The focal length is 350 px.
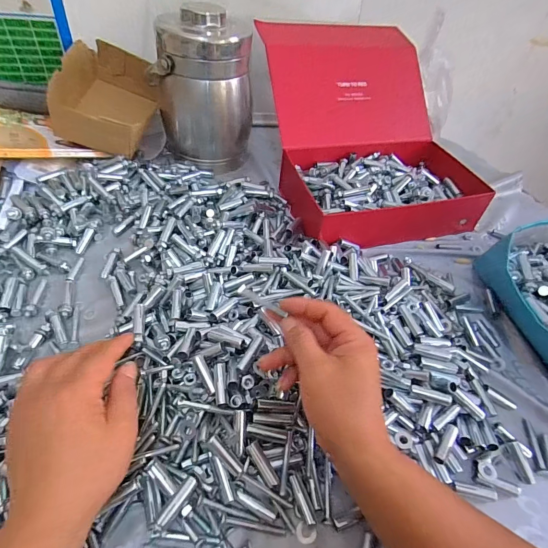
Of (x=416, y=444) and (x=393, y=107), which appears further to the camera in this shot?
(x=393, y=107)

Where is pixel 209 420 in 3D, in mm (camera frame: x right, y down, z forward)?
(-61, 138, 329)

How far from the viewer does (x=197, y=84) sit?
0.56 meters

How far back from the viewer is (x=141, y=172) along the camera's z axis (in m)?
0.58

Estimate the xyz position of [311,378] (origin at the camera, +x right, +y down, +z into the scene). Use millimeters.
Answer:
(29, 81, 270)

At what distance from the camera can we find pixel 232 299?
0.42 metres

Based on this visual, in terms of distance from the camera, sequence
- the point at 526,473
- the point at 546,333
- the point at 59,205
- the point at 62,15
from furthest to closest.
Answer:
1. the point at 62,15
2. the point at 59,205
3. the point at 546,333
4. the point at 526,473

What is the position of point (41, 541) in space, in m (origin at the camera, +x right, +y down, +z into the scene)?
(-0.146, 0.167, 0.218)

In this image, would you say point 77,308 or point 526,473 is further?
point 77,308

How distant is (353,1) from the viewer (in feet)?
2.23

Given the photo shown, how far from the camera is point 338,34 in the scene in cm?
60.9

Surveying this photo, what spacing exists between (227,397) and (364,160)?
1.510 ft

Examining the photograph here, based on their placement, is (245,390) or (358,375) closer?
(358,375)

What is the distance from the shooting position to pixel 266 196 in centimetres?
58.9

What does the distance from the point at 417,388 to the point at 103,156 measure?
0.60m

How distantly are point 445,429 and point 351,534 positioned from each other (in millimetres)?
138

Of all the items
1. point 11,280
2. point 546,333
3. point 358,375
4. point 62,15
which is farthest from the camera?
point 62,15

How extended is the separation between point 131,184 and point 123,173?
2.9 cm

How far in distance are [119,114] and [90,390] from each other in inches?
22.09

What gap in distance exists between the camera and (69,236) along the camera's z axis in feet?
1.60

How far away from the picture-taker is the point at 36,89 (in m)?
0.61

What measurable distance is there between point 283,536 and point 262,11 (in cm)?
83.6

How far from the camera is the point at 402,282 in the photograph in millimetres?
430
